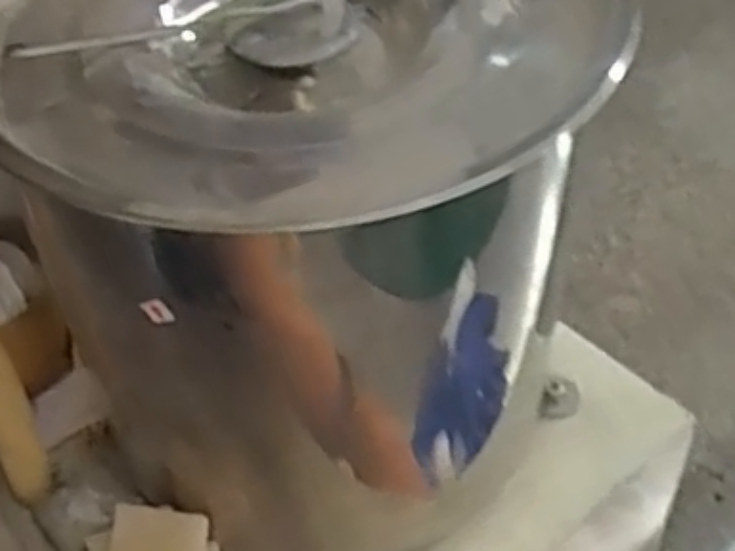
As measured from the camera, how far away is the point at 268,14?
45.7cm

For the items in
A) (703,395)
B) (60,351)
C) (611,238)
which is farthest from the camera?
(611,238)

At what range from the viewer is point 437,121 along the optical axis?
0.392m

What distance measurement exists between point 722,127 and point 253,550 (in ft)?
6.104

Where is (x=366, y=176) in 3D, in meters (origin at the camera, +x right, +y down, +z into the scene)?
(0.000, -0.033, 0.368)

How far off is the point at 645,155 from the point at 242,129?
193.9cm

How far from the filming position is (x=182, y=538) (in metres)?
0.493

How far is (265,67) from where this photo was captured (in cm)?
43.1

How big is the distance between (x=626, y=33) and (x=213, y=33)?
0.553 ft

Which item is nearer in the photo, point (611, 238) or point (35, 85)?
point (35, 85)

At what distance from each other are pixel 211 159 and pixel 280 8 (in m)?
0.105

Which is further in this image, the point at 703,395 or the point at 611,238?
the point at 611,238

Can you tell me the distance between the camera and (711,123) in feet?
7.257

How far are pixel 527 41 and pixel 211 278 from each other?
156 mm

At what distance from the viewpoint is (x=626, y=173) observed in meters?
2.209

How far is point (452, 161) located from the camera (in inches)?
14.60

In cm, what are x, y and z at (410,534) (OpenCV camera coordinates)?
(2.1, 12.7, 53.9)

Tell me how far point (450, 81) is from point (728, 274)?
153.7 centimetres

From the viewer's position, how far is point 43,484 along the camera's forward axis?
1.857 ft

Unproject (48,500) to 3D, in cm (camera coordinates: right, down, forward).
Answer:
(-16.5, 11.7, 56.4)

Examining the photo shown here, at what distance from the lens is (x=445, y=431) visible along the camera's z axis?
545 mm

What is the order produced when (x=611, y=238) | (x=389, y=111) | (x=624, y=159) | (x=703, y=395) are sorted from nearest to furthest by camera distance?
(x=389, y=111), (x=703, y=395), (x=611, y=238), (x=624, y=159)

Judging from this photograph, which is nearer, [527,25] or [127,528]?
[527,25]
